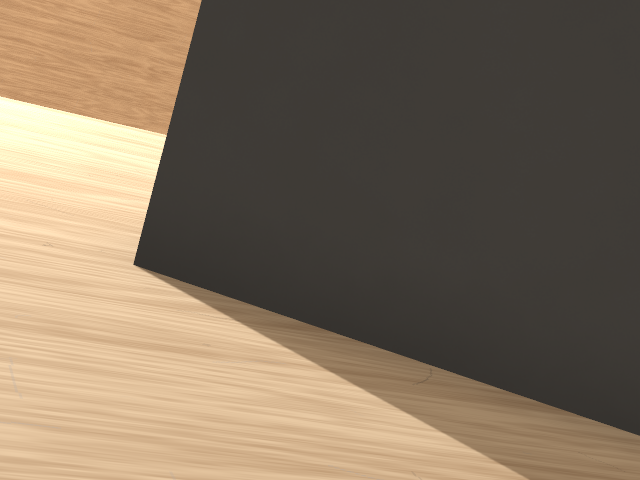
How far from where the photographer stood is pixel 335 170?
425 mm

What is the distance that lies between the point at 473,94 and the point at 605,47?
0.160 ft

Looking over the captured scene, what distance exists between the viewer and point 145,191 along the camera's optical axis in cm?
60.5

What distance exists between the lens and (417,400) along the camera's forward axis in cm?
37.9

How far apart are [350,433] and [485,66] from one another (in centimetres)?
15.2

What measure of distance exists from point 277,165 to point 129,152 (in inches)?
12.11

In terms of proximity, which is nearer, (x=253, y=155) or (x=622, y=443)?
(x=622, y=443)

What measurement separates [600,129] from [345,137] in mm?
93

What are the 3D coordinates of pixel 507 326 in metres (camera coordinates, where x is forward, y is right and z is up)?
(0.419, 0.069, -0.032)

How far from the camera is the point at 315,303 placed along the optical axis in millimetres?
433

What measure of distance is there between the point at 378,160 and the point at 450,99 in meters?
0.04

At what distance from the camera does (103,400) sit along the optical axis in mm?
301

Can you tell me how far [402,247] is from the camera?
1.389 ft

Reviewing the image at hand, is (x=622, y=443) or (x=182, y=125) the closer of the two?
(x=622, y=443)

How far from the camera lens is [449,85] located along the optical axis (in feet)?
1.35

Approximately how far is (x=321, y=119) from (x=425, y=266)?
2.65 inches

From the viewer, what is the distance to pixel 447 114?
0.41 metres

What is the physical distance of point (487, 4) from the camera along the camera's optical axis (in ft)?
1.33

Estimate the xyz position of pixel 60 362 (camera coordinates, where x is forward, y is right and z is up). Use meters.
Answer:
(0.319, -0.073, -0.035)

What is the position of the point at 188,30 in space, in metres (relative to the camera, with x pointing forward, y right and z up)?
(3.214, -0.373, 0.595)
